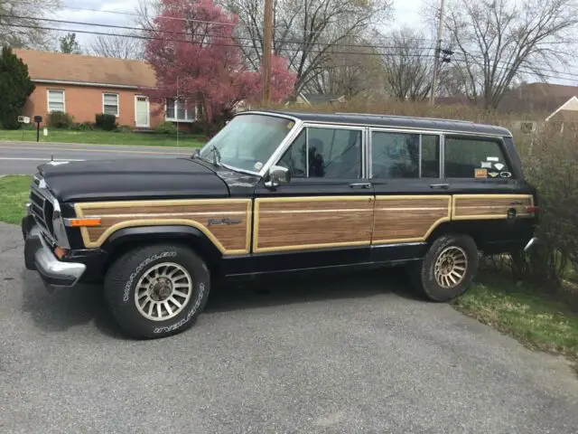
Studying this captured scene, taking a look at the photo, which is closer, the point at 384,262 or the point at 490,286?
the point at 384,262

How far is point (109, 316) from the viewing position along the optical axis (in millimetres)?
4523

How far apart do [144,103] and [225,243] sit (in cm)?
3328

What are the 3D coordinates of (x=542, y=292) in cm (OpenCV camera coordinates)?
(309, 92, 619)

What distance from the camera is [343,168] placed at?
4.83 meters

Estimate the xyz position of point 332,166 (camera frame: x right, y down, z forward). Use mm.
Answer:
(413, -472, 4781)

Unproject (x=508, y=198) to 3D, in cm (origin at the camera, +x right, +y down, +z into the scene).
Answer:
(242, -20, 559)

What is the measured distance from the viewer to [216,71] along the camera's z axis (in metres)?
29.0

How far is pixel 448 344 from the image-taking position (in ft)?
14.6

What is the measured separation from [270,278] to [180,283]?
32.9 inches

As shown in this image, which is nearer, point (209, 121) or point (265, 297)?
point (265, 297)

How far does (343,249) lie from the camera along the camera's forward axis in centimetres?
482

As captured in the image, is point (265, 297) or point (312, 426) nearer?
point (312, 426)

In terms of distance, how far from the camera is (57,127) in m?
32.6

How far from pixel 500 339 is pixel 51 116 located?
33370 millimetres

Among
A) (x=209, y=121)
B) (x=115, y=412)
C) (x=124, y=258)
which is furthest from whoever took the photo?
(x=209, y=121)

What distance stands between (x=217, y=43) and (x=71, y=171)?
2668 cm

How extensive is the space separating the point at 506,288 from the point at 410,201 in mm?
2099

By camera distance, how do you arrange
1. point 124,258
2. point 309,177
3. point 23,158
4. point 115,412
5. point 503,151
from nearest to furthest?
point 115,412 < point 124,258 < point 309,177 < point 503,151 < point 23,158

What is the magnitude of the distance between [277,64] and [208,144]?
86.3ft

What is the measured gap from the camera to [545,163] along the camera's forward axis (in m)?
5.66

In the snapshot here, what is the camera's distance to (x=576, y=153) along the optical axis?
5.18 m

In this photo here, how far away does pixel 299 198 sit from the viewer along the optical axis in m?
4.49
